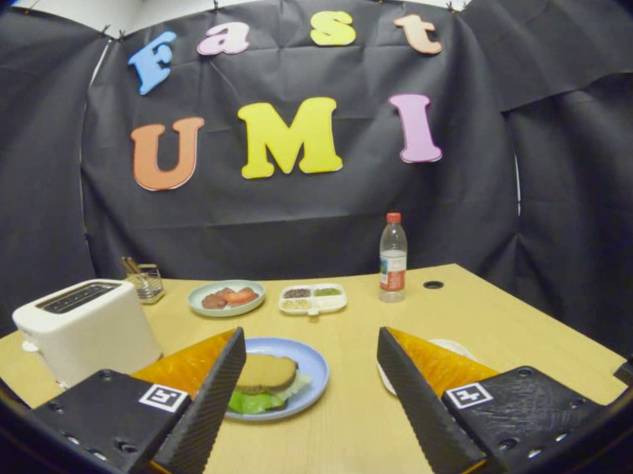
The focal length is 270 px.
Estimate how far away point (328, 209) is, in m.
0.917
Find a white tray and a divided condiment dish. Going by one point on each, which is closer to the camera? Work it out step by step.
White tray: at (456, 344), depth ≈ 34.3 cm
Divided condiment dish: at (313, 298), depth ≈ 61.8 cm
Comparison: 34.3 < 61.8
Answer: white tray
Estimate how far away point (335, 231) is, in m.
0.921
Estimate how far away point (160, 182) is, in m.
0.886
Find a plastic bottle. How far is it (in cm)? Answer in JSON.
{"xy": [393, 259], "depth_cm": 56.2}
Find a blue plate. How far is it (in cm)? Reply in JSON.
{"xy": [317, 374], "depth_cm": 30.9}
